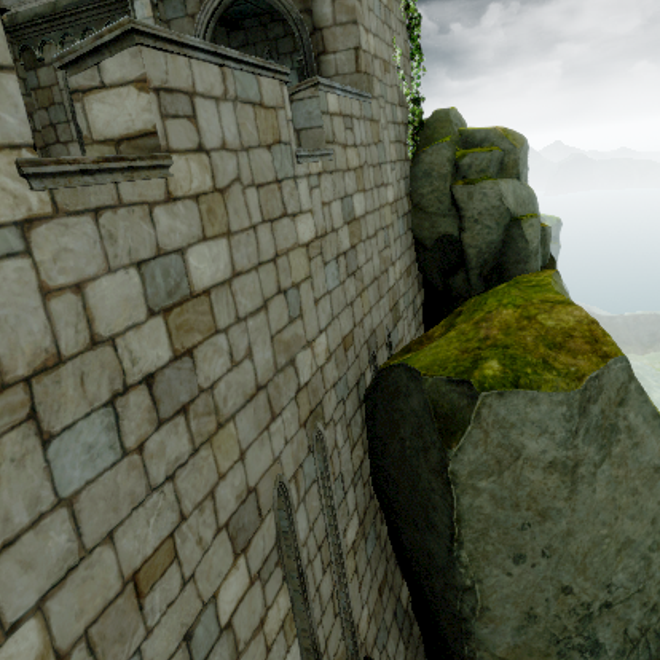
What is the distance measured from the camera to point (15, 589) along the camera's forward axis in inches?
100.0

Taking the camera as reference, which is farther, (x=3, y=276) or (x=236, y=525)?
(x=236, y=525)

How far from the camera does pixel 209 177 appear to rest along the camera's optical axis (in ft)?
12.9

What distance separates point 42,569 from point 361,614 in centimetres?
540

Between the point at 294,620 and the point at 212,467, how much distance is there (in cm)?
222

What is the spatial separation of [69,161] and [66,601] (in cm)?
226

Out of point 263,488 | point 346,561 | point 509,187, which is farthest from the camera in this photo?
point 509,187

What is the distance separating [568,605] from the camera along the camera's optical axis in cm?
583

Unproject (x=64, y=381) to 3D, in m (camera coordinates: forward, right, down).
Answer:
(2.75, -1.36, 0.25)

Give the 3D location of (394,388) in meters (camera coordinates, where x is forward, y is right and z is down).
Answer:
(6.45, 0.83, 0.70)

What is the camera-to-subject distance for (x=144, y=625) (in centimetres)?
332

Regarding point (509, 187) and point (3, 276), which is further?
point (509, 187)

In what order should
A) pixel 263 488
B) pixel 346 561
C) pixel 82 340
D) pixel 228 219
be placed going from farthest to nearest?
pixel 346 561
pixel 263 488
pixel 228 219
pixel 82 340

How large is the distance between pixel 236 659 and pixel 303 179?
14.5 ft

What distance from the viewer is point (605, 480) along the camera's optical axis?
548cm

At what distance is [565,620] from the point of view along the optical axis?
588cm

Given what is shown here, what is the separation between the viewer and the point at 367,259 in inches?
303

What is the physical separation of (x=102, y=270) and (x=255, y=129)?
2.28 m

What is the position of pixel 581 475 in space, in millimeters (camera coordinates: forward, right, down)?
(5352, 2648, 1510)

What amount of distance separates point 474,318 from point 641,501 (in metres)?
2.75

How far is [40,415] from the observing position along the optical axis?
2.63 m

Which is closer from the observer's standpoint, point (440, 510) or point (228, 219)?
point (228, 219)

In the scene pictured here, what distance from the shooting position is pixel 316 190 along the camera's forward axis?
19.3 feet
